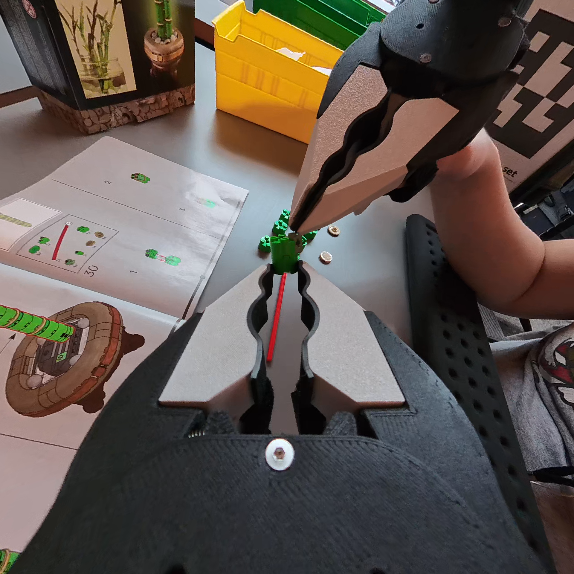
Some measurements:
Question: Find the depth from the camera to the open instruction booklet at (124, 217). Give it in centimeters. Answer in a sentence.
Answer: It's roughly 23.2 cm from the lens.

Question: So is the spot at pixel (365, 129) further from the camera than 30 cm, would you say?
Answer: No.

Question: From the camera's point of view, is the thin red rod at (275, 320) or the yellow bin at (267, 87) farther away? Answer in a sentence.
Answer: The yellow bin sits farther back.

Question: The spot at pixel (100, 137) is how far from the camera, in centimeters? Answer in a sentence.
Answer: Its depth is about 28.1 cm.

